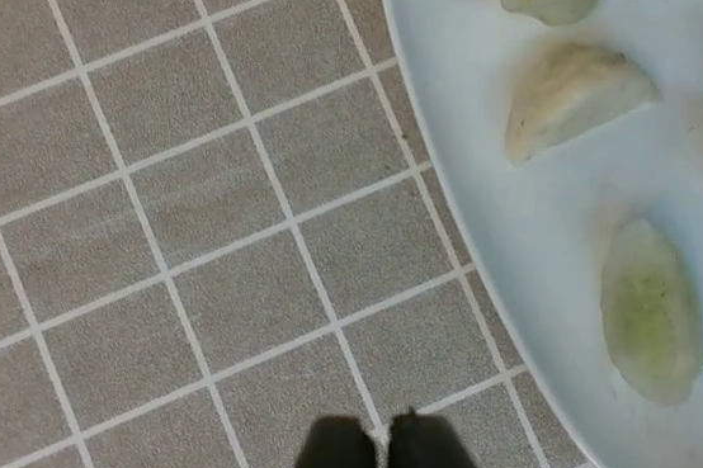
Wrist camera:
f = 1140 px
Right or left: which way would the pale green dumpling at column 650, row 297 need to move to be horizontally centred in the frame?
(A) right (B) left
B
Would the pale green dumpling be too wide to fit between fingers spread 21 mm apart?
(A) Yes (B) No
A
